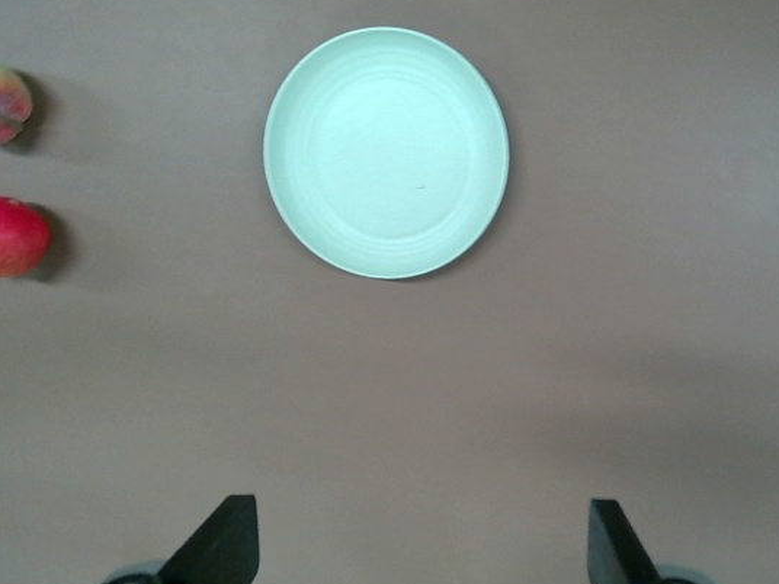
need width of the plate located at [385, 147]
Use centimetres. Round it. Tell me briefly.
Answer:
The true width of the plate located at [385, 147] is 23cm.
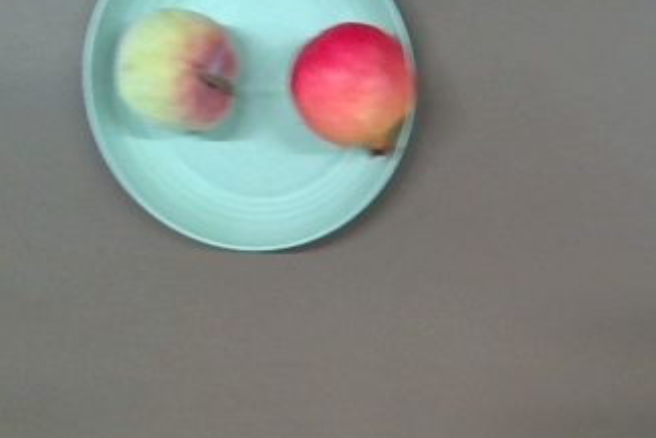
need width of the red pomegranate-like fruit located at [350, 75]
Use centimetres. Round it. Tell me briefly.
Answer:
The true width of the red pomegranate-like fruit located at [350, 75] is 8cm.
